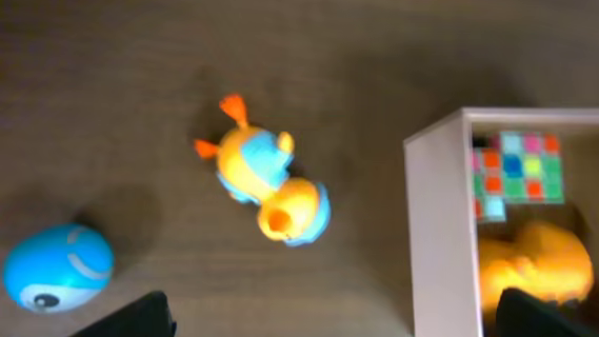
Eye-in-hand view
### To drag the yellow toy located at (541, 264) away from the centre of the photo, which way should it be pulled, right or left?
Right

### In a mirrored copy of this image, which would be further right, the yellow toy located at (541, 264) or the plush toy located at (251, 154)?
The plush toy

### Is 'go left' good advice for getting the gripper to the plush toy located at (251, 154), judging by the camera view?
Yes

